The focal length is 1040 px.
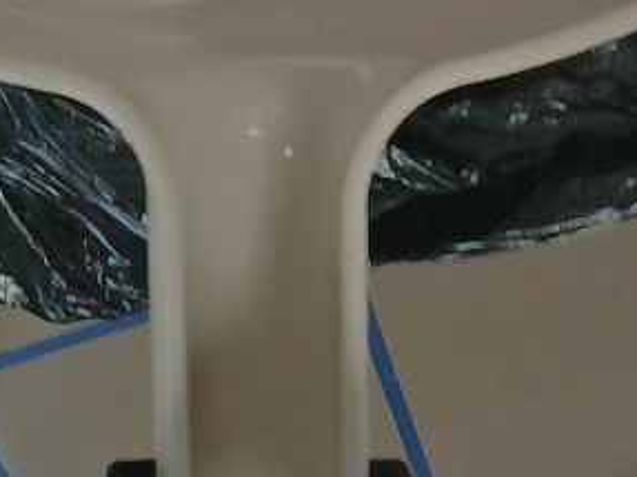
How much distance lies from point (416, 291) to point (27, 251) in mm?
234

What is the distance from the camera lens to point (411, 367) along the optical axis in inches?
23.19

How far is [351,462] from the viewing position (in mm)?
146

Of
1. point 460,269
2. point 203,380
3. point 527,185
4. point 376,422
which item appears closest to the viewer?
point 203,380

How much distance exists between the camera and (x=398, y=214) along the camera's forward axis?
44.3 cm

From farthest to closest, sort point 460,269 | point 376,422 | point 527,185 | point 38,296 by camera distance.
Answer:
point 376,422 → point 460,269 → point 527,185 → point 38,296

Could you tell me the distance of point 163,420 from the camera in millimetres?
143

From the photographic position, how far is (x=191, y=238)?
14.4cm

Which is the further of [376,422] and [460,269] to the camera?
[376,422]

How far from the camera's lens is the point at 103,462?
1.972 feet

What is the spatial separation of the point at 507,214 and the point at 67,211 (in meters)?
0.179

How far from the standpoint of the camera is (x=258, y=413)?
0.145m

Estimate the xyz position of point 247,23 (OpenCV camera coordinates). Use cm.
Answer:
(-1.3, -4.0, 19.5)

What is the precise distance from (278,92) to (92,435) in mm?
479

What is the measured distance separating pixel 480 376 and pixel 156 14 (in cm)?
43.9

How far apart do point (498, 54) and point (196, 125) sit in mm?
46

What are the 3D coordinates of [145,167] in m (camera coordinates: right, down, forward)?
(-0.024, -0.010, 0.146)

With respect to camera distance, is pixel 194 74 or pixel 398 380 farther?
pixel 398 380

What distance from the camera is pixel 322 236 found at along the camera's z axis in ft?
0.481

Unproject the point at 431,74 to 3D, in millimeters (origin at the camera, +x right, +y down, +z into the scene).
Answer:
(16, -24, 153)

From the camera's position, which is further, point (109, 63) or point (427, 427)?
point (427, 427)

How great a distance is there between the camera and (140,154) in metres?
0.145

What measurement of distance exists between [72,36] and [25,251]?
245mm
